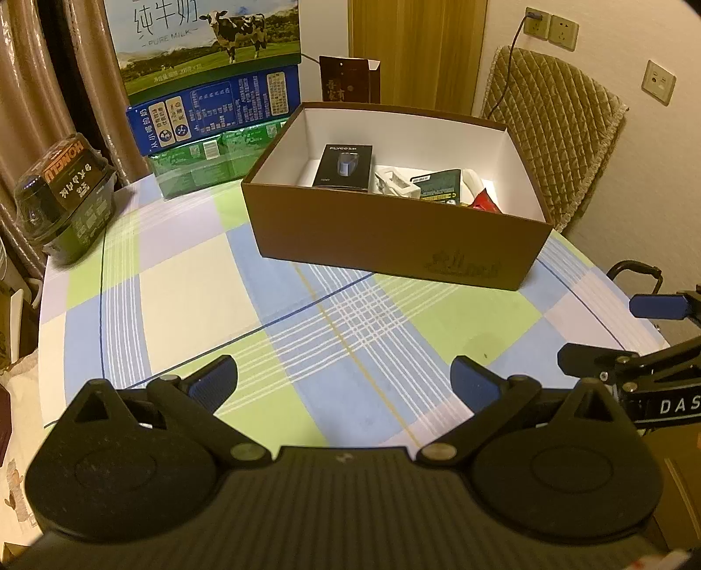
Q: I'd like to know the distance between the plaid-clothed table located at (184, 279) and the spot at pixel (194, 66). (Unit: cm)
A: 31.1
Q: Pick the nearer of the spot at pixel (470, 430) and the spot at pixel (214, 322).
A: spot at pixel (470, 430)
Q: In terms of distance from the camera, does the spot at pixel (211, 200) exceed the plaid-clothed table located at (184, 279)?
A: yes
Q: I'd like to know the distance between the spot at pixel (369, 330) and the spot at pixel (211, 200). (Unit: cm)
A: 35.0
